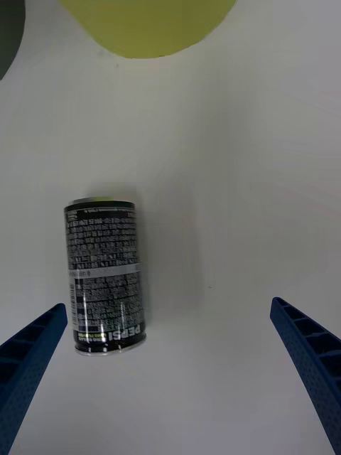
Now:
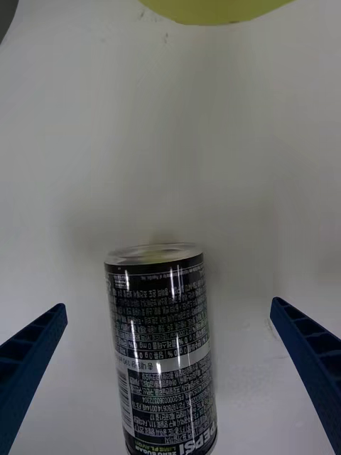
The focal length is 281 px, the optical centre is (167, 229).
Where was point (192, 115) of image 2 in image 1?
[133, 116]
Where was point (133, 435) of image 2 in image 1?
[77, 330]
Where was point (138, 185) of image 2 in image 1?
[96, 166]
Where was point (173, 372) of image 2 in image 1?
[105, 278]
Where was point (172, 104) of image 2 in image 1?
[120, 109]
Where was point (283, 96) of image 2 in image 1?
[192, 101]
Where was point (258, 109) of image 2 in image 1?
[176, 110]
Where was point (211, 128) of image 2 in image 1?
[145, 124]
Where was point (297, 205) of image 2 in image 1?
[204, 174]
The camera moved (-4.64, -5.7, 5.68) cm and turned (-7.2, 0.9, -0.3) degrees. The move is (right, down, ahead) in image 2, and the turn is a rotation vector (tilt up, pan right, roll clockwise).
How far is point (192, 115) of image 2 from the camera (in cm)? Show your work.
In image 1: (133, 116)
Lens distortion: small
Corrected for the turn = (133, 116) rotated by (7.2, -0.9, 0.3) degrees = (127, 72)
Disparity in x = 127 - 192 = -65 px
Pixels from centre = 127 - 167 = -40 px
Depth = (focal length × move right - pixels from centre × move ahead) / disparity = (281 × (-4.64) - (-40) × 5.68) / (-65) = (-1303.84 - (-227.2)) / (-65) = -1076.64 / (-65) = 16.6 cm
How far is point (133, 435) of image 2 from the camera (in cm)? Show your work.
In image 1: (77, 330)
Lens distortion: too large to triangulate
Depth ≈ 13.3 cm
